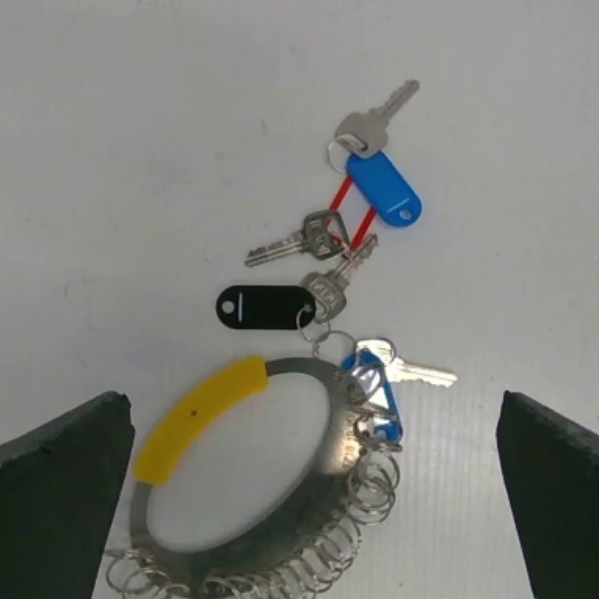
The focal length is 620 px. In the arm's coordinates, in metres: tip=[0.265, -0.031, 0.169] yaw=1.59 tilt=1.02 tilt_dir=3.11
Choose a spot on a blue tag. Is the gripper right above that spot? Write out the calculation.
Blue tag: pixel (380, 181)
Going straight down, the gripper lands at: (294, 410)
Offset right in the picture ≈ 0.042 m
Offset up in the picture ≈ 0.115 m
Picture right, in the arm's axes = (cos(yaw), sin(yaw)) = (cos(1.59), sin(1.59)) = (-0.019, 1.000)
Picture up, in the arm's axes = (-sin(yaw), cos(yaw)) = (-1.000, -0.019)
Move = offset right × picture right + offset up × picture up = 0.042 × (-0.019, 1.000) + 0.115 × (-1.000, -0.019) = (-0.116, 0.040) m
New position = tip + move = (0.265, -0.031) + (-0.116, 0.040) = (0.149, 0.009) m
Length of the move = √((-0.116)² + 0.040²) = 0.123 m
Lined up (within 0.02 m)? 0.123 ≥ 0.02, so no
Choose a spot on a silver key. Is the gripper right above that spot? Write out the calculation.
Silver key: pixel (366, 126)
Going straight down, the gripper lands at: (294, 410)
Offset right in the picture ≈ 0.036 m
Offset up in the picture ≈ 0.145 m
Picture right, in the arm's axes = (cos(yaw), sin(yaw)) = (cos(1.59), sin(1.59)) = (-0.019, 1.000)
Picture up, in the arm's axes = (-sin(yaw), cos(yaw)) = (-1.000, -0.019)
Move = offset right × picture right + offset up × picture up = 0.036 × (-0.019, 1.000) + 0.145 × (-1.000, -0.019) = (-0.146, 0.033) m
New position = tip + move = (0.265, -0.031) + (-0.146, 0.033) = (0.119, 0.002) m
Length of the move = √((-0.146)² + 0.033²) = 0.150 m
Lined up (within 0.02 m)? 0.150 ≥ 0.02, so no
